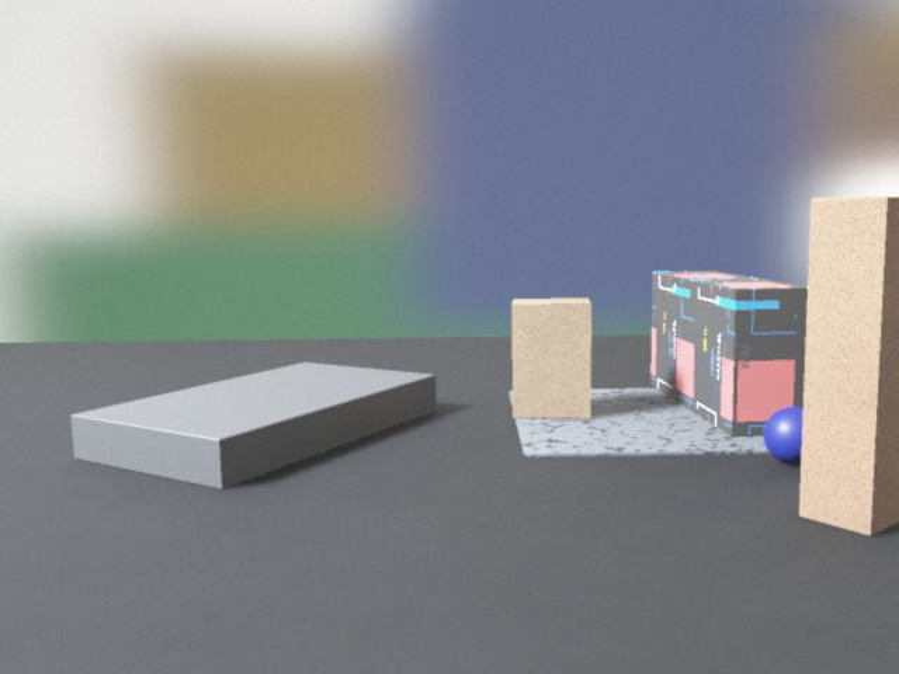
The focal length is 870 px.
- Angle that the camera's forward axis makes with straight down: 82 deg
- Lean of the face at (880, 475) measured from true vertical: 0 deg
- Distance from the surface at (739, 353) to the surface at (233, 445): 38 cm
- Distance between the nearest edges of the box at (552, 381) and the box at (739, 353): 9 cm
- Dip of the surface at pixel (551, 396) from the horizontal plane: 90 deg
